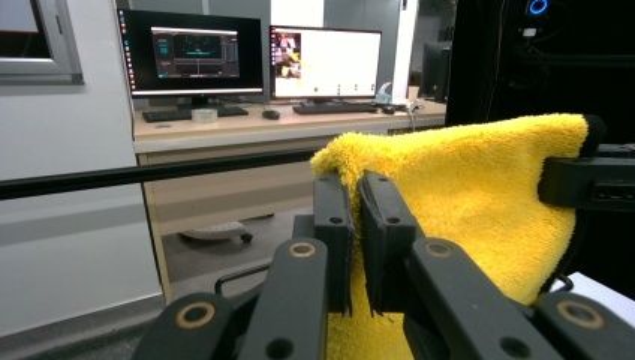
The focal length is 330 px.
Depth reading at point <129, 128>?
~108.2 cm

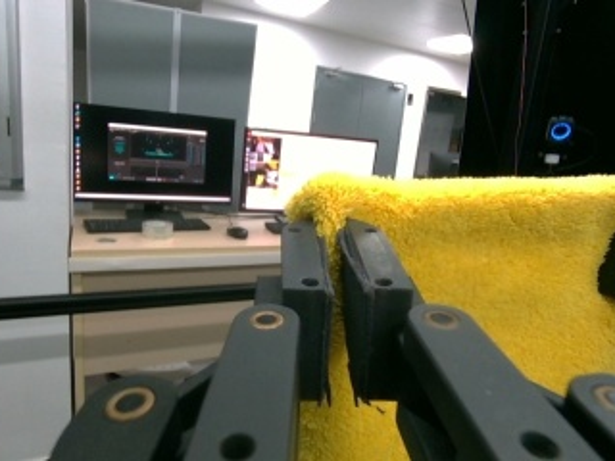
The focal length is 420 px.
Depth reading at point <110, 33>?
~160.0 cm

